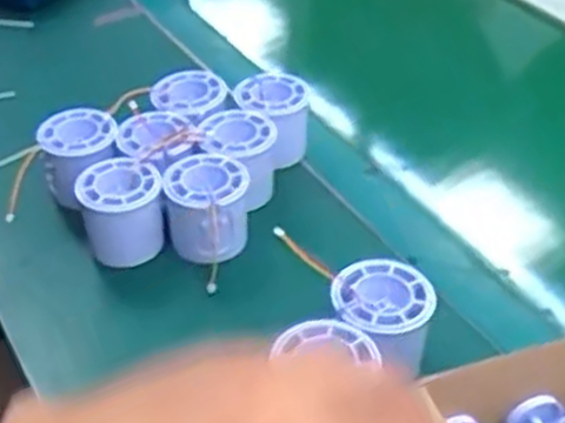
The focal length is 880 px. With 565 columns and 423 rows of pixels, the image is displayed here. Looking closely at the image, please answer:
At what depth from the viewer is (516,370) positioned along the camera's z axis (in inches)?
17.67

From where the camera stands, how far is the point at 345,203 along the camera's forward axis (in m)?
0.690

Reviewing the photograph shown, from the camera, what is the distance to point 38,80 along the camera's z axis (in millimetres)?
741

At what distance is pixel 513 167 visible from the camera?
225.6cm

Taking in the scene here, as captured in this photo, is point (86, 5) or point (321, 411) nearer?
point (321, 411)

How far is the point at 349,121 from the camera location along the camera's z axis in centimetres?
215.3

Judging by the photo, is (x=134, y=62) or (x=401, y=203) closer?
(x=401, y=203)

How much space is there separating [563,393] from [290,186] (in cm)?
26.6

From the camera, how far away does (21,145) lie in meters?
0.655

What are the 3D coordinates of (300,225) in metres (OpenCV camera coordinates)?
(0.013, 0.010, 0.689)

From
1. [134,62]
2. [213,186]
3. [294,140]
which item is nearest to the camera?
[213,186]

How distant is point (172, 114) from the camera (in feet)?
2.032

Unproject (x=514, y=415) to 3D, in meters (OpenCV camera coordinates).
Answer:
(0.119, 0.105, 0.465)

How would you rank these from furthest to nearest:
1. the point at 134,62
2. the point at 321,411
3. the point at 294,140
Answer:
the point at 134,62 → the point at 294,140 → the point at 321,411

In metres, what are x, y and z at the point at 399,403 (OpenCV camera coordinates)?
(0.040, 0.066, 0.306)

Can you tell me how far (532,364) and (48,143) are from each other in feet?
1.125

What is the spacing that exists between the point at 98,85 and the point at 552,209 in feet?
5.807

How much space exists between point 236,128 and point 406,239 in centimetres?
18.6

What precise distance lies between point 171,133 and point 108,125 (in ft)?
0.146

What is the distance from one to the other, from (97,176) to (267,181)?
4.74 inches

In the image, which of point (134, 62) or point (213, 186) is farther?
point (134, 62)

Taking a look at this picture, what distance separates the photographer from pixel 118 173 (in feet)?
1.875

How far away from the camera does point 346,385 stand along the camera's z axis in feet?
0.986
